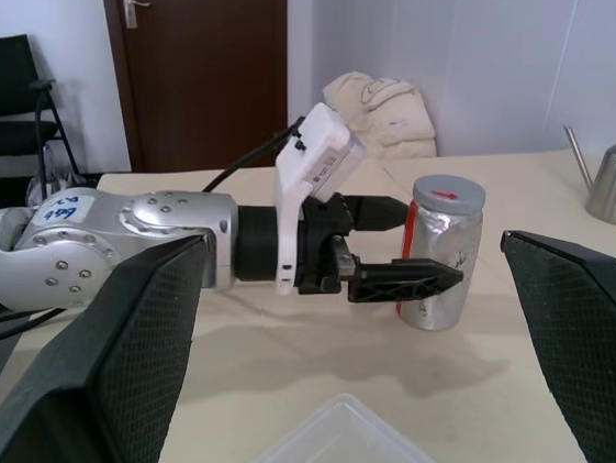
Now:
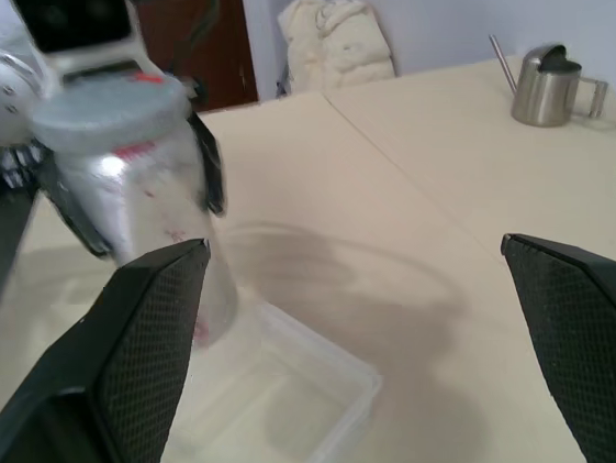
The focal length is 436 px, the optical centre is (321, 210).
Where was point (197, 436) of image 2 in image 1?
out of view
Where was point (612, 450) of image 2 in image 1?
on the gripper
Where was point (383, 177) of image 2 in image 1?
hidden
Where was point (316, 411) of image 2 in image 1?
out of view
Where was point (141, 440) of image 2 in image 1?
on the gripper
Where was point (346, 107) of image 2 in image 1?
[400, 181]
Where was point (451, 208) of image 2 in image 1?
hidden
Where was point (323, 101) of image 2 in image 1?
[375, 173]
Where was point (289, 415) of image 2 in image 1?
out of view
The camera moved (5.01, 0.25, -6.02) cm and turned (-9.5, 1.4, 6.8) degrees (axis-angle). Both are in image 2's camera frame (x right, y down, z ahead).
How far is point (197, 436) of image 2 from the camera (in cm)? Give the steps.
In image 1: out of view, so can't triangulate
Depth by eye ≈ 25.6 cm
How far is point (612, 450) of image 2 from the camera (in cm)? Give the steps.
In image 1: it moves with the camera, so can't triangulate
Depth by eye ≈ 6.5 cm
